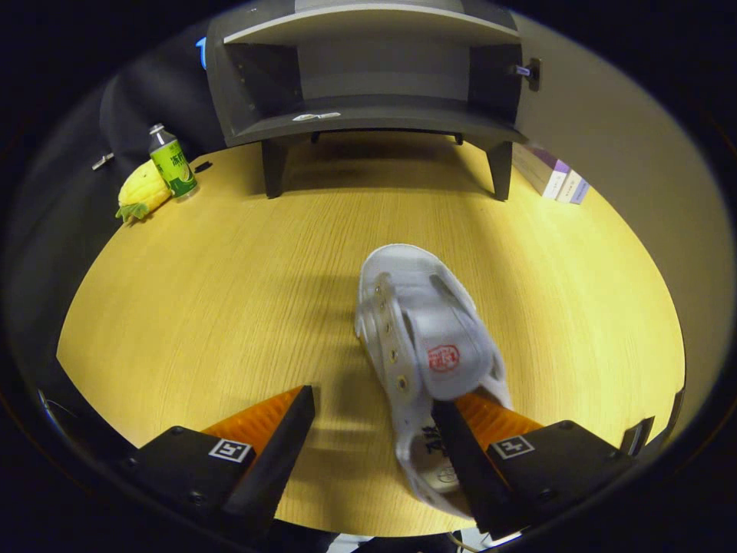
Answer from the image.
farther target (point (353, 211), point (349, 438)) - point (353, 211)
the dark grey shoe cabinet seen at (368, 114) vs point (249, 163) closest - the dark grey shoe cabinet seen at (368, 114)
the wooden table seen at (206, 307) z distance from camera - 21.9 cm
point (543, 389) observed depth - 15.6 cm
point (418, 243) depth (from camera) - 25.5 cm
depth order point (179, 263) vs point (228, 118) - farther - point (179, 263)
